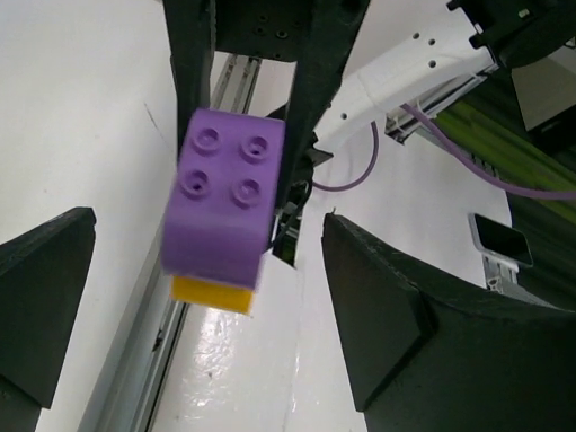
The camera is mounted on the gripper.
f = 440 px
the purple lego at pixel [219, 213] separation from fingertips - 1.7 cm
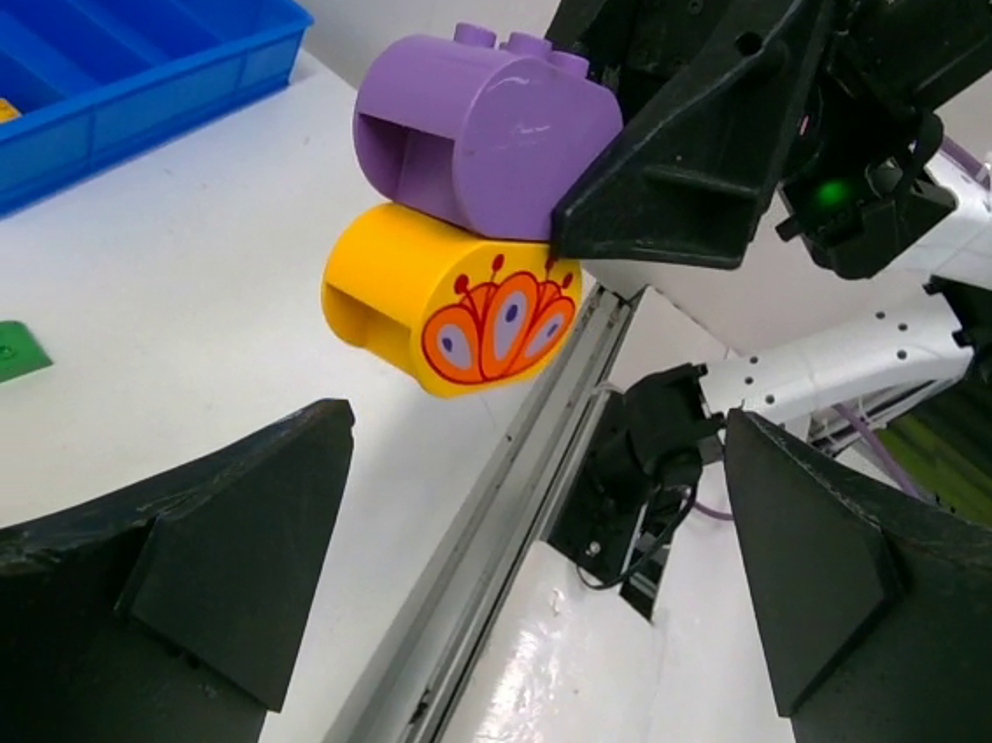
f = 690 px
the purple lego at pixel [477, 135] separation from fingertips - 6.0 cm
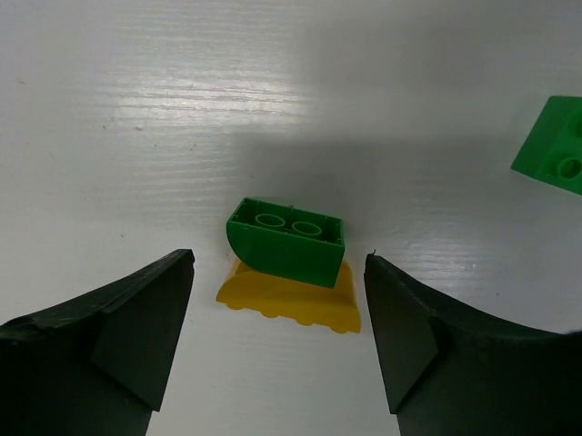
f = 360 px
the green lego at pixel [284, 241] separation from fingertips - 1.4 cm
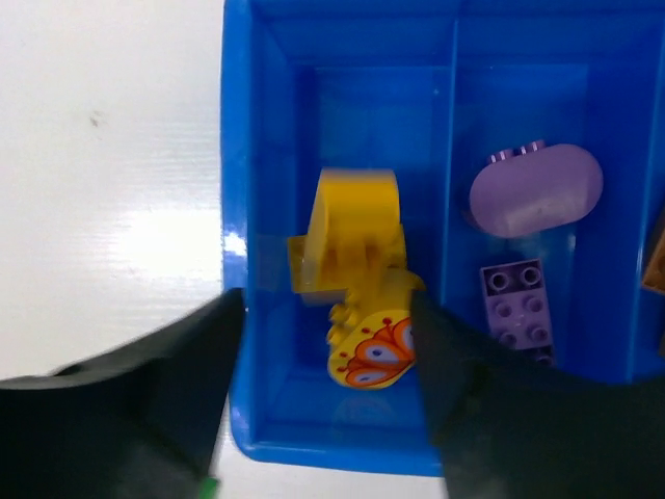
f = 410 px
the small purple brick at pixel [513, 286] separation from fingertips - 11.7 cm
